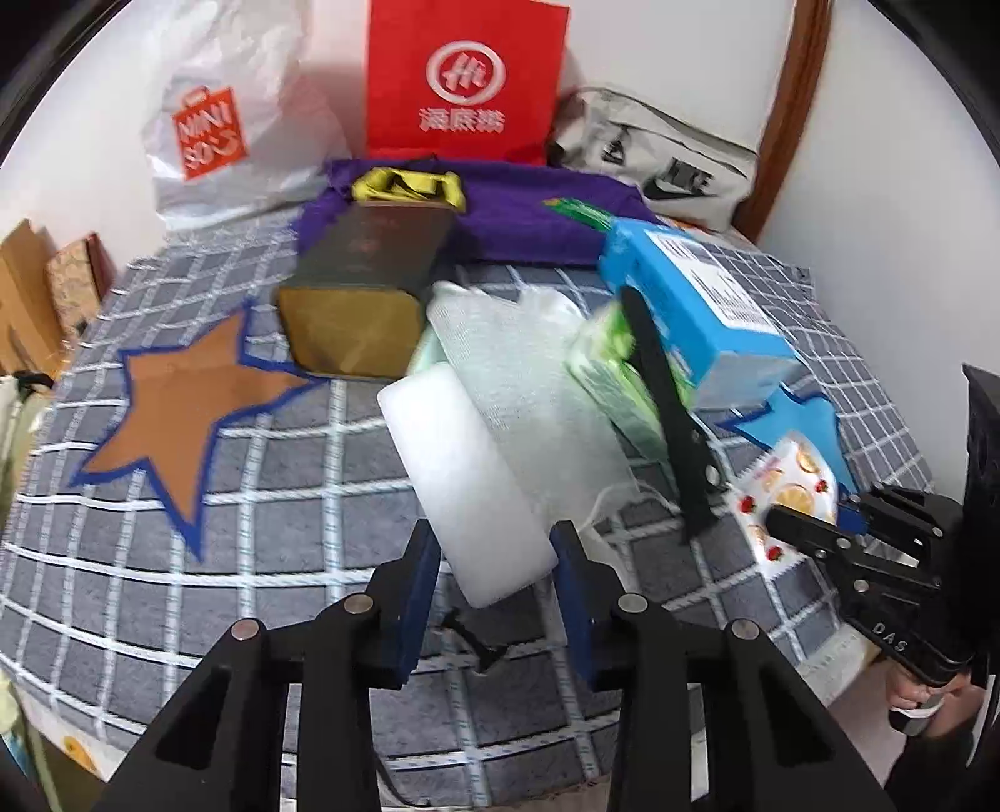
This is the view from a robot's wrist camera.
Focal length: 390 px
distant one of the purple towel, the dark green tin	the purple towel
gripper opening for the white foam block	3.1 centimeters
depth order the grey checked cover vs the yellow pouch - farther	the yellow pouch
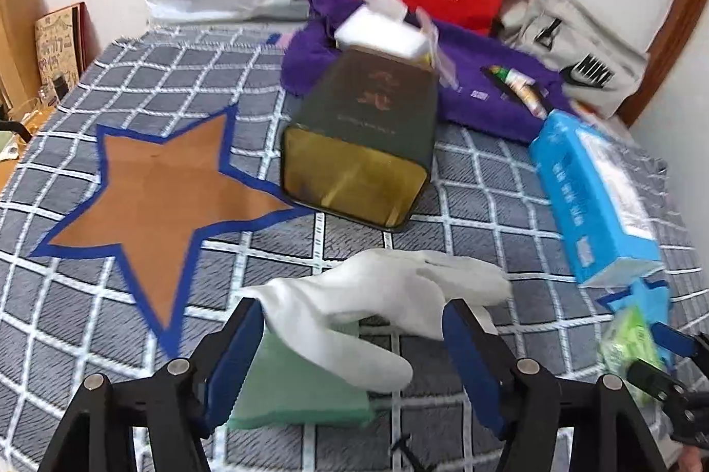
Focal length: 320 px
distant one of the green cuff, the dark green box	the dark green box
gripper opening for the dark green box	7.6 centimeters
